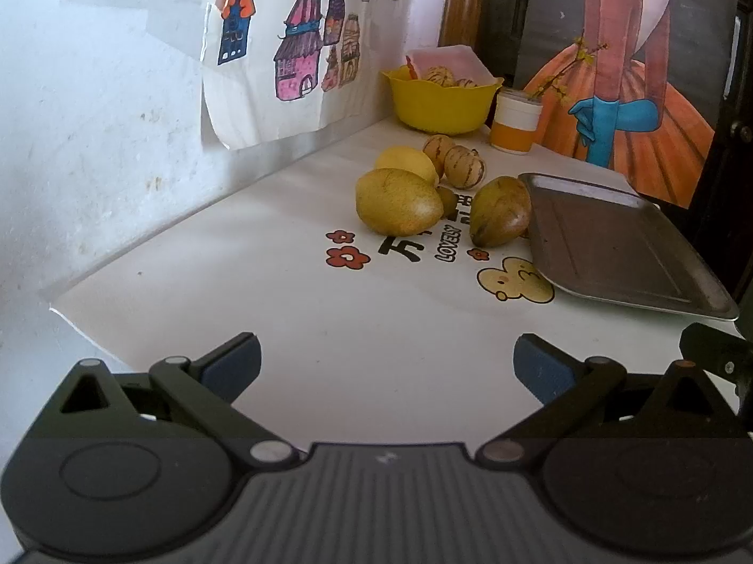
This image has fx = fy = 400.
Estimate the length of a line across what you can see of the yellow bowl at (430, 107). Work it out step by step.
Physical size: about 16.6 cm
Edges: (392, 95), (489, 109)
Size in the image = sqrt((489 - 392)^2 + (109 - 95)^2) = 98 px
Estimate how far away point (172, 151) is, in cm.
25.6
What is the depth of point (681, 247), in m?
0.355
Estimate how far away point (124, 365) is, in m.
0.150
